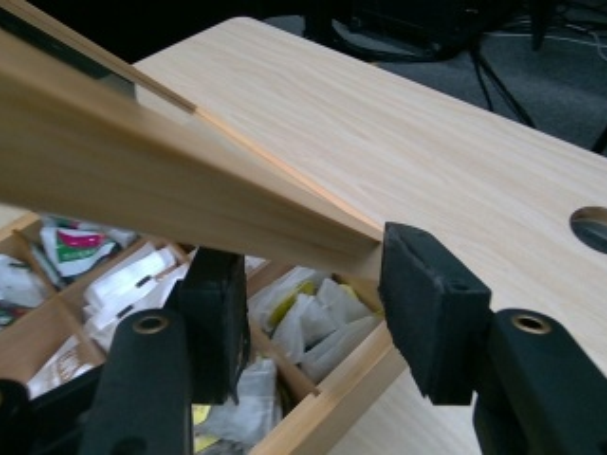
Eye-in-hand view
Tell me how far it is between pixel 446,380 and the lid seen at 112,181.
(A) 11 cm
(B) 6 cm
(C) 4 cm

(B)

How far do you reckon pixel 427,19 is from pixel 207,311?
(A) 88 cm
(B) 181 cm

(B)

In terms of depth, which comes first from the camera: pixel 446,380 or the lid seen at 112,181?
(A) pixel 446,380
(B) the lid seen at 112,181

(B)

